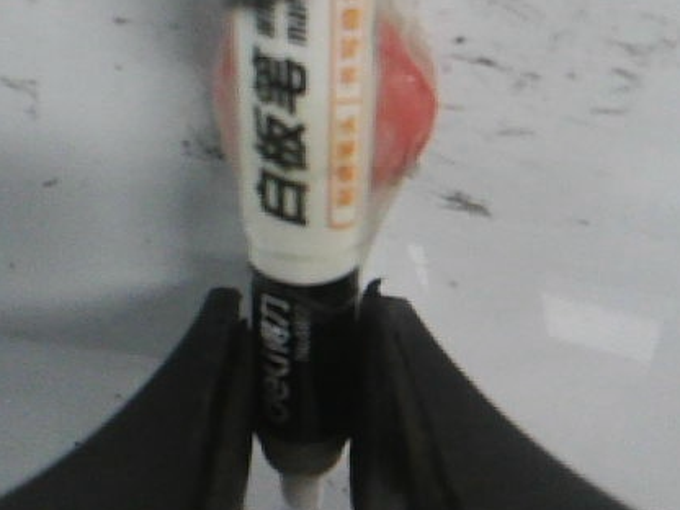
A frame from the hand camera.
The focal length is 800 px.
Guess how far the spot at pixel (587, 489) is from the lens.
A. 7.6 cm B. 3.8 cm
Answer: A. 7.6 cm
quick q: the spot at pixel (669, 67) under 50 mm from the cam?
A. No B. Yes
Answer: A. No
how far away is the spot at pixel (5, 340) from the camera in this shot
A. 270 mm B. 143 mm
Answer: B. 143 mm
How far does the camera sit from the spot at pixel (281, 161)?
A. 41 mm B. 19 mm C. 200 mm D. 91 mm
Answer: D. 91 mm
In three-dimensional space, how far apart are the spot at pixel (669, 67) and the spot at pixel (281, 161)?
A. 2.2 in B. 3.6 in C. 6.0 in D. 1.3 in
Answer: A. 2.2 in
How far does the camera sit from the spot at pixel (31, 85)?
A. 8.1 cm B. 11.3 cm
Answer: B. 11.3 cm
